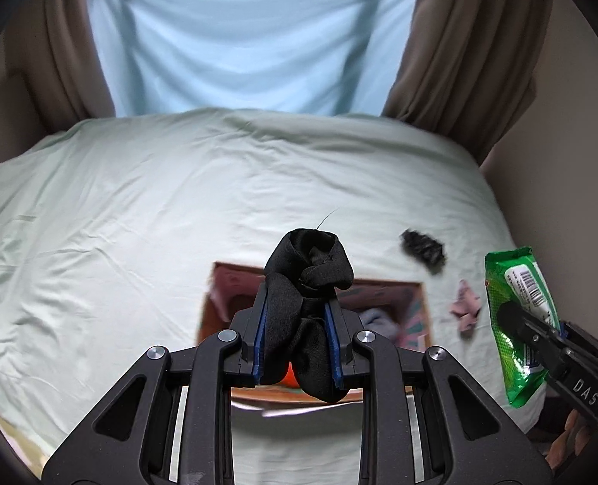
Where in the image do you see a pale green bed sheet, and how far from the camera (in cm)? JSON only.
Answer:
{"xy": [142, 226], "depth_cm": 46.2}

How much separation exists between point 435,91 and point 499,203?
22.25 inches

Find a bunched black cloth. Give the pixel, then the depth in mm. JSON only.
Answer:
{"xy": [308, 273], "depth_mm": 108}

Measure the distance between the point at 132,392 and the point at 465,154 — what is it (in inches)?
40.49

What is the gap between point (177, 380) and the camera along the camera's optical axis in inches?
2.49

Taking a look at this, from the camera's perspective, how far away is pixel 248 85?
0.701 meters

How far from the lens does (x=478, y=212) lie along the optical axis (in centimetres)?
58.4

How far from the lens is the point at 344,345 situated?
75 mm

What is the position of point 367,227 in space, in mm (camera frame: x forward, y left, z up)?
(519, -153, 34)

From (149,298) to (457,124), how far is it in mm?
1095

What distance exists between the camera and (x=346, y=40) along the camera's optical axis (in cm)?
57.6

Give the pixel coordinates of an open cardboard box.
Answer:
[423, 304]

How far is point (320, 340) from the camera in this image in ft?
0.298

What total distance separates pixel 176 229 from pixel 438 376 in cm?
52.1

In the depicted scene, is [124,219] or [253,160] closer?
[124,219]

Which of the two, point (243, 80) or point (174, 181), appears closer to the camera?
point (174, 181)

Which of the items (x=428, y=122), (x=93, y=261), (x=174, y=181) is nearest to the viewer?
(x=93, y=261)

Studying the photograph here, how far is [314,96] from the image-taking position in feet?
2.490

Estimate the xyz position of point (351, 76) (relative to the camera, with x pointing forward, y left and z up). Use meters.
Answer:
(0.695, -0.191, 0.600)

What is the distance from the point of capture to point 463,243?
1.703ft
